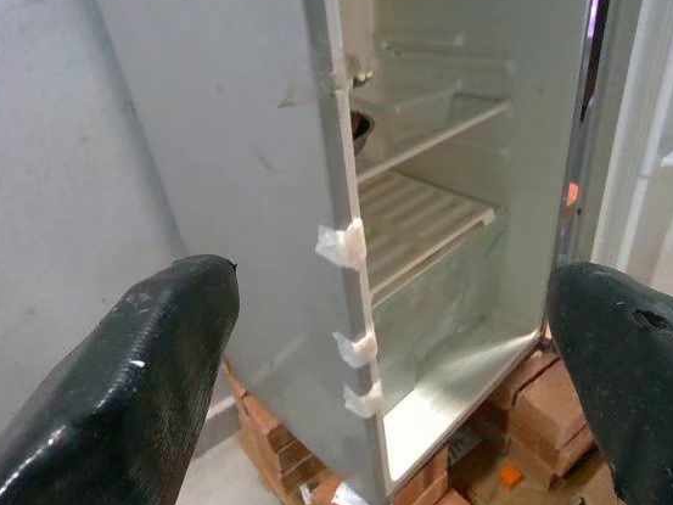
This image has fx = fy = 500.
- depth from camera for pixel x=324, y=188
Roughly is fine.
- 39 cm.
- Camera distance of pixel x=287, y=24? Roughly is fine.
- 33 cm.
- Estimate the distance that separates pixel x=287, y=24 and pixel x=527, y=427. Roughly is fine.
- 78 cm.
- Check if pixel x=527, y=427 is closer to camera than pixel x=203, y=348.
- No.
